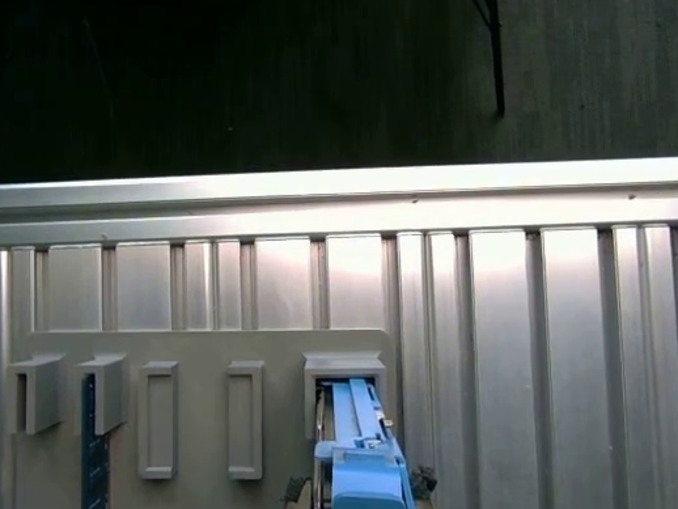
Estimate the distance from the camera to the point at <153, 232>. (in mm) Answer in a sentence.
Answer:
In this image, the depth of the point at <153, 232> is roughly 283 mm.
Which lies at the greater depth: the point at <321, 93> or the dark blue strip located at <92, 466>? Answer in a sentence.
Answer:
Between the point at <321, 93> and the dark blue strip located at <92, 466>, the greater distance from the camera belongs to the point at <321, 93>.
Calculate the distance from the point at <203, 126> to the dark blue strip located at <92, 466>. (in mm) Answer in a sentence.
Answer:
The straight-line distance between the point at <203, 126> and the dark blue strip located at <92, 466> is 950 mm.
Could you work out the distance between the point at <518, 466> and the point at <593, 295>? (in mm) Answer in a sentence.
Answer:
The direct distance between the point at <518, 466> and the point at <593, 295> works out to 103 mm.
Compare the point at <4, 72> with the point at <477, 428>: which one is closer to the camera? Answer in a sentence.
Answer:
In the comparison between the point at <4, 72> and the point at <477, 428>, the closer to the camera is the point at <477, 428>.
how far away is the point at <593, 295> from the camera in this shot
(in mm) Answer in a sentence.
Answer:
From where the picture was taken, the point at <593, 295> is about 293 mm away.
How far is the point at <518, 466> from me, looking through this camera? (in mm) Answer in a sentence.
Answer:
As far as I can tell, the point at <518, 466> is 288 mm from the camera.
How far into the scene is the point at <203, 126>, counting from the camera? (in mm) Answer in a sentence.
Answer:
The distance from the camera to the point at <203, 126> is 1105 mm.
